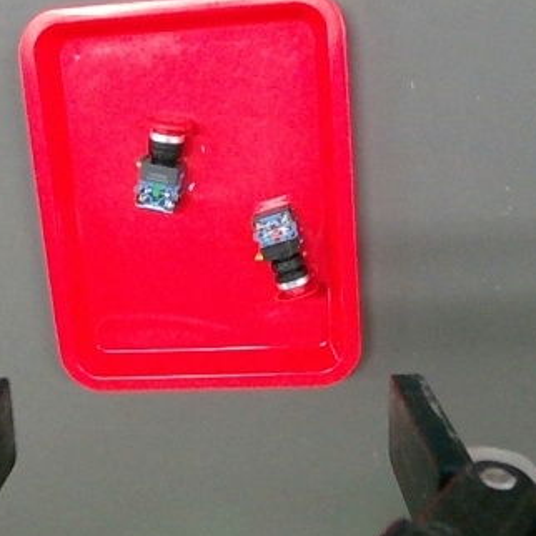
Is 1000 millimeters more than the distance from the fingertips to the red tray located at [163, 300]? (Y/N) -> Y
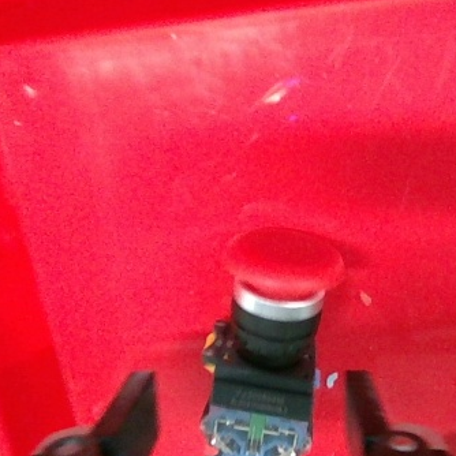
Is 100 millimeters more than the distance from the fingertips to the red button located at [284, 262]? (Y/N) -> Y
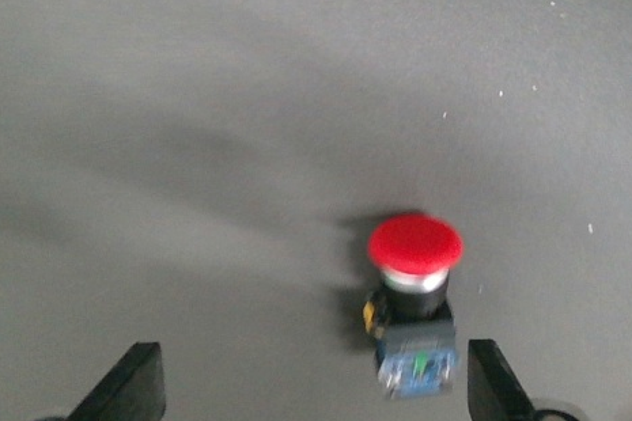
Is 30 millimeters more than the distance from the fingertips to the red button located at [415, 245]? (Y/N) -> N
